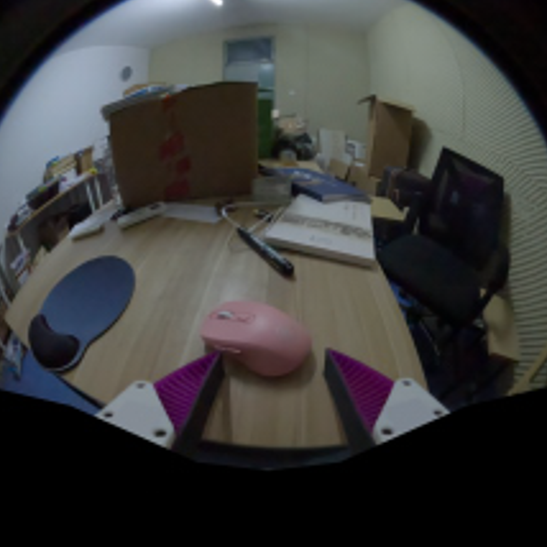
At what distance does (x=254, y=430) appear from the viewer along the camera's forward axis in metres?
0.15

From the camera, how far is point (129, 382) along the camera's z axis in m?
0.17

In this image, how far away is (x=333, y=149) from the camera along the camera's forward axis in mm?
2866

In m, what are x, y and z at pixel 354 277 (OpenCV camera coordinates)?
(0.114, 0.006, 0.302)

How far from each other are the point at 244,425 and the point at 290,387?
0.05 metres

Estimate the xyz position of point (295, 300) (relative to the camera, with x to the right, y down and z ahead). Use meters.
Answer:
(0.026, 0.032, 0.268)

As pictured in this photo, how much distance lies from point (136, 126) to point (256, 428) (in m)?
0.66

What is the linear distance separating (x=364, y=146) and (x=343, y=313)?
325.0 cm

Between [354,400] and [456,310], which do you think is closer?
[354,400]

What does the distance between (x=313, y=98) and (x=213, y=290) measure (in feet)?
12.10

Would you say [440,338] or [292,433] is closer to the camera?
[292,433]

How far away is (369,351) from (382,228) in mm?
1452

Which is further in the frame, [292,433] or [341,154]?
[341,154]

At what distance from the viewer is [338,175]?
8.184 feet

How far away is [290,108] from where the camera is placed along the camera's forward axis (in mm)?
2786

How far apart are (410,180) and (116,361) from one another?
1.82 m

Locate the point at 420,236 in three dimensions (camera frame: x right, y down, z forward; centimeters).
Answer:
(77.1, -18.8, 97.3)

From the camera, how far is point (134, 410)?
0.07 metres

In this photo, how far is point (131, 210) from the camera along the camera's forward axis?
1.707 feet

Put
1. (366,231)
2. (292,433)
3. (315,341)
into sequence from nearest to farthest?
(292,433), (315,341), (366,231)

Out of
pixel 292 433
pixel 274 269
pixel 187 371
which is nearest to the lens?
pixel 187 371

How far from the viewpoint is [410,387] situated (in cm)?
8.7

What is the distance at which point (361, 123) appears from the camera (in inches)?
109.82
